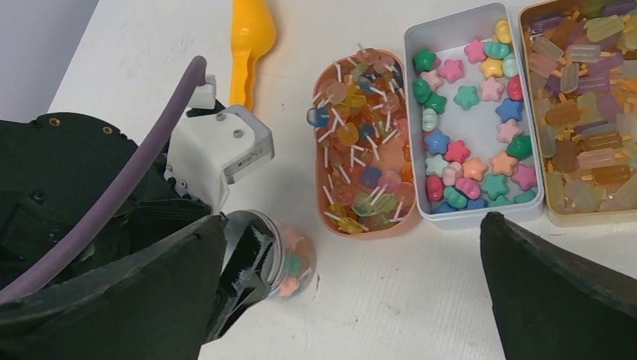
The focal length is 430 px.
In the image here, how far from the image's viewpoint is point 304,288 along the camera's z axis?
0.449 m

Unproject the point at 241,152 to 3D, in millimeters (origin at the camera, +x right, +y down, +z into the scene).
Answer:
(-45, -16, 261)

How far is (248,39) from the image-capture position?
20.71 inches

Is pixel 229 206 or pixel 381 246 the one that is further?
pixel 229 206

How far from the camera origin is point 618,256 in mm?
324

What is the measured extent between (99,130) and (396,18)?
0.371m

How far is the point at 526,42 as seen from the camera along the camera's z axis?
1.235ft

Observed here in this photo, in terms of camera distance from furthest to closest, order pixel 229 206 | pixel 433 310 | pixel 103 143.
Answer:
pixel 229 206
pixel 433 310
pixel 103 143

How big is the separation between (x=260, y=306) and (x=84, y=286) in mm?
400

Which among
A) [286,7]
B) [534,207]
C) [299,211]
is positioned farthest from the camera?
[286,7]

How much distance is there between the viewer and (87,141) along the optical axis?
0.667 ft

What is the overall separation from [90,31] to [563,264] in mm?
882

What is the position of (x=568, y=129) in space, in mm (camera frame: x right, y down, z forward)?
(212, -43, 348)

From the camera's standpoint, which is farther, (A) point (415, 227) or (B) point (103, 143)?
(A) point (415, 227)

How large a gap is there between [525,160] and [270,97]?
311mm

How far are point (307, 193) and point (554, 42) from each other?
0.938ft

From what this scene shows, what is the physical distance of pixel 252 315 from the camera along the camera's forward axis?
1.560 ft

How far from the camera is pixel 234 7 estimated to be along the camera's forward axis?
0.528 metres

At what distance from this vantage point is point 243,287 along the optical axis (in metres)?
0.308

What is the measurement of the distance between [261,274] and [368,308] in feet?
0.452

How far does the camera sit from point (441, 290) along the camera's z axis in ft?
1.264

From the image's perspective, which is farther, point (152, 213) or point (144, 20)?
point (144, 20)

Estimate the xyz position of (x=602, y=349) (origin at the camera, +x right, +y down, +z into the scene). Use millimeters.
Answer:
(50, 30, 71)
